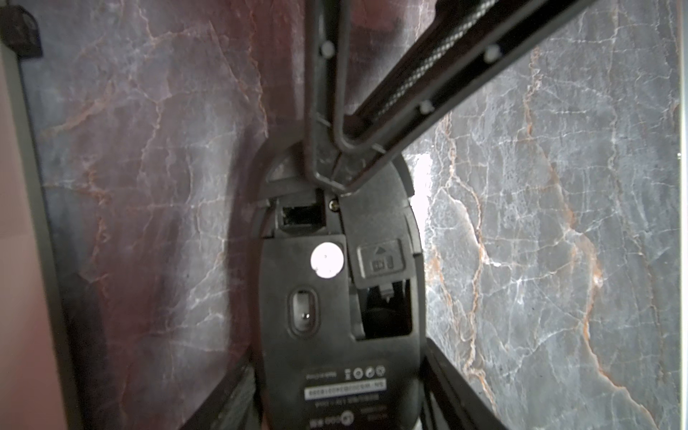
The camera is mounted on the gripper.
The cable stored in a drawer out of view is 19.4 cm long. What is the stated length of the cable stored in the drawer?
The stated length of the cable is 19.4 cm.

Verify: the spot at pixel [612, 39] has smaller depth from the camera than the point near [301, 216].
no

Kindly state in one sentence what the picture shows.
The picture shows the underside of a black computer mouse between dark gripper-like parts, above a grey marble-patterned surface.

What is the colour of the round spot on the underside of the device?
It is white.

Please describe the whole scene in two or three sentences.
A black computer mouse is seen with its underside facing the camera, showing printed text, a round white spot and open recesses. Black finger-like structures extend from the top of the view to the mouse, and further dark parts flank it near the bottom. Behind it is a grey, marble-patterned surface with white and brownish veins.

